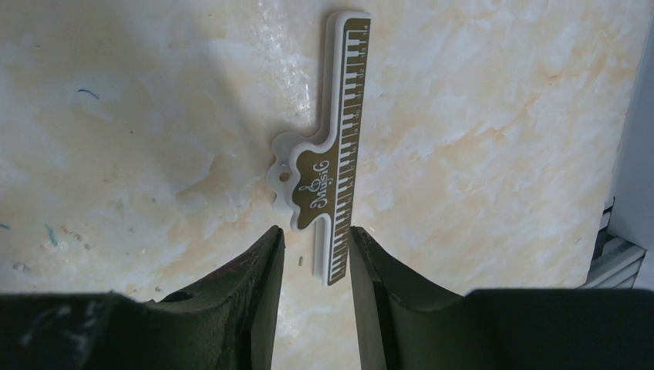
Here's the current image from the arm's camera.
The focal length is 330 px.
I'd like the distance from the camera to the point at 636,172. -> About 333 mm.
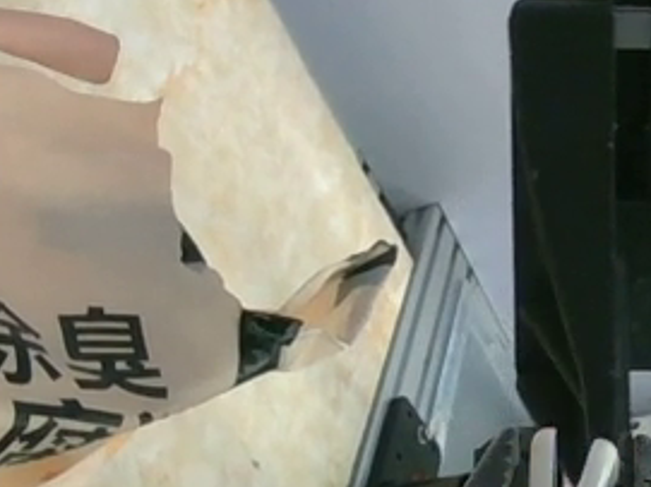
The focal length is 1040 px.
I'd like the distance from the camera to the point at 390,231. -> About 825 mm.
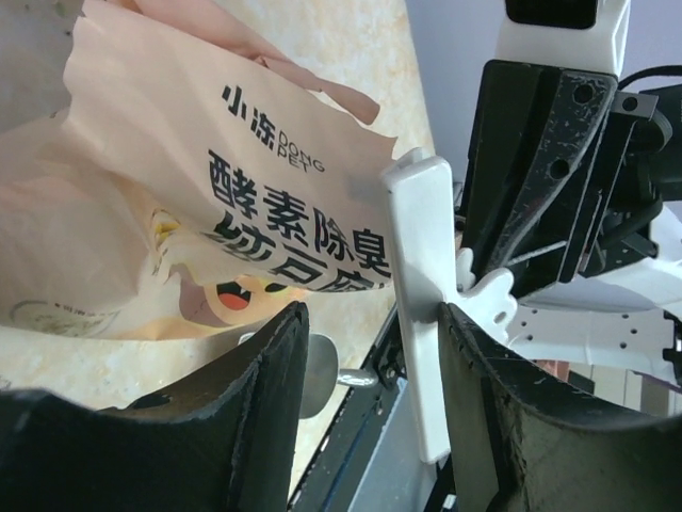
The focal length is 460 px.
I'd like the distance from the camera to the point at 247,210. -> About 161 mm.
